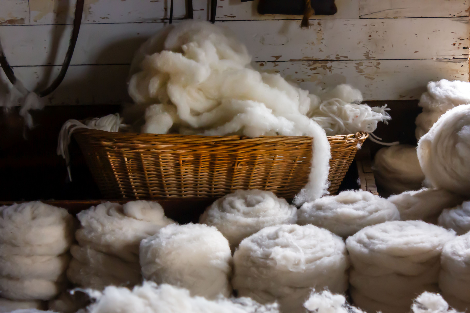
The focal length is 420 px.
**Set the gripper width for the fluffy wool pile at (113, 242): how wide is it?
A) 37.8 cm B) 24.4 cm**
B

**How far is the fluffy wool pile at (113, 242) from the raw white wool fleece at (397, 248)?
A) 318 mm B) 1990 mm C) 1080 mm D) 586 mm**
D

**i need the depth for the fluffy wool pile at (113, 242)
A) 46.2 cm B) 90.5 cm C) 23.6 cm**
B

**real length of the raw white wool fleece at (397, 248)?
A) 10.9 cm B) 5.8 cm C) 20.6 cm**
C

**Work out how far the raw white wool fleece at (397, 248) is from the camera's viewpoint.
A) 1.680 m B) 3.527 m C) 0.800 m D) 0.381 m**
C

